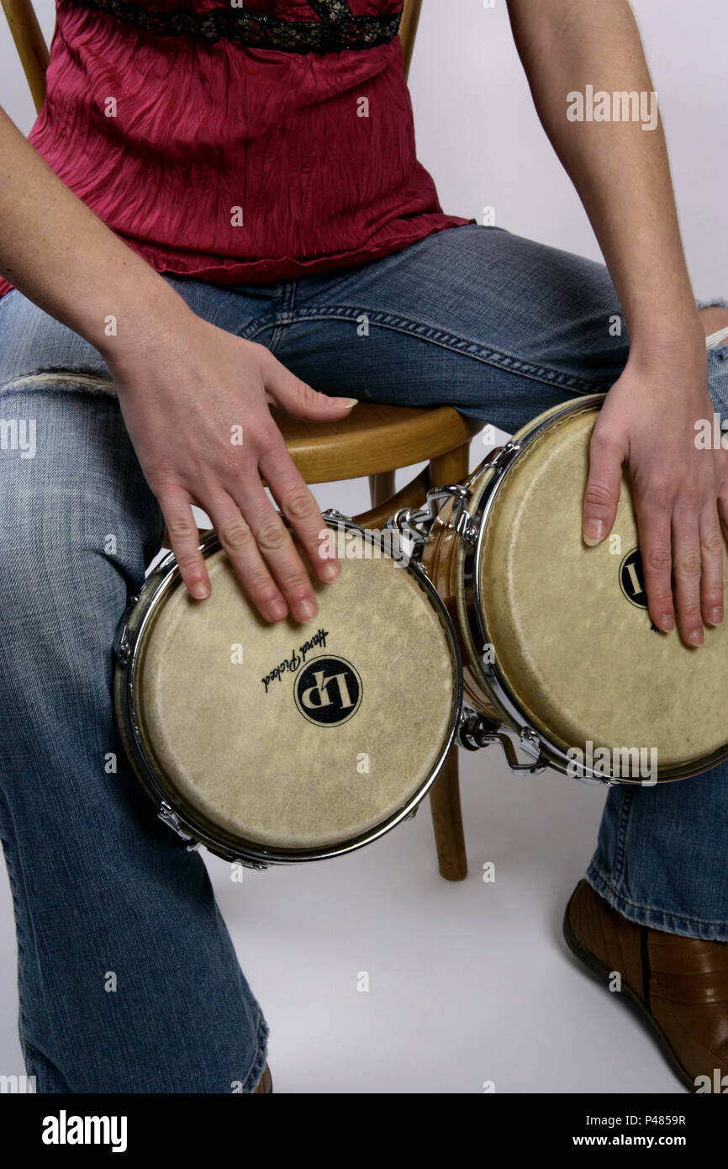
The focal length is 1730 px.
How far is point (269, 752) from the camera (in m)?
0.958
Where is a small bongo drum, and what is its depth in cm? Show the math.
Pixel: (290, 705)
Opposite edges: (125, 740), (458, 666)
Apparent size = √((458 − 125)² + (740 − 666)²) = 341 px
Actual size ≈ 19.0 cm
Distance from the camera = focal length × actual size / apparent size = 1730 × 19.0 / 341 = 96.4 cm
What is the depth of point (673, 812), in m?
1.159
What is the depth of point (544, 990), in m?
1.244
